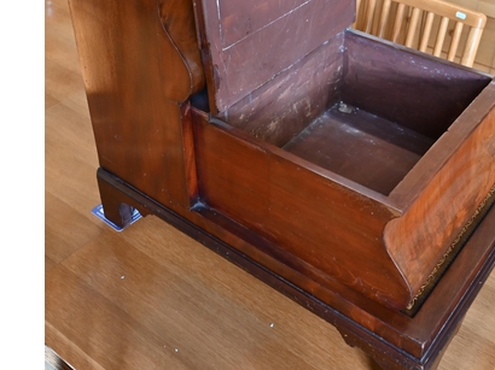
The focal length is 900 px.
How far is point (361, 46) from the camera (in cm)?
158.1
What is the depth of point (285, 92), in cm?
152.2
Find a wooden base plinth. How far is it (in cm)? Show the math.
Pixel: (347, 306)
Edges: (108, 216), (470, 303)
Apparent span = √((470 − 108)² + (303 − 216)²) = 372 px
True span ≈ 55.5 cm
Depth = focal length × true span ÷ apparent span = 900 × 55.5 ÷ 372 = 134.3 cm
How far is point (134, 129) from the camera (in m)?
1.45
